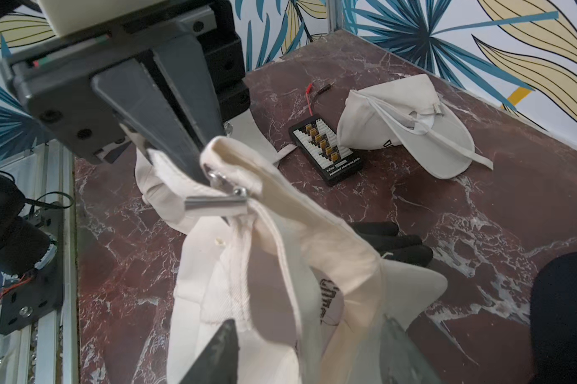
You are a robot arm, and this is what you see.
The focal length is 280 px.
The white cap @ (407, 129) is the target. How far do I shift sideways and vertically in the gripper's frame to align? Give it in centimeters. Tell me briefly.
The gripper should go 14.3 centimeters right and 4.4 centimeters down.
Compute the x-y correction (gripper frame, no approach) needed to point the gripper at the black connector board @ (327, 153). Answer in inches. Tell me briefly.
You'd move 1.2 inches right and 3.8 inches down.
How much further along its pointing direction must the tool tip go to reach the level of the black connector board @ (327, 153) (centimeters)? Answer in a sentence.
The fingertips would draw even with the black connector board @ (327, 153) after a forward move of 37.0 centimeters.
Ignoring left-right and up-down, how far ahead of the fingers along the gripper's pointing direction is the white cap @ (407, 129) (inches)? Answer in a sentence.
Along where the gripper points, the separation between its tips and the white cap @ (407, 129) is 13.0 inches.
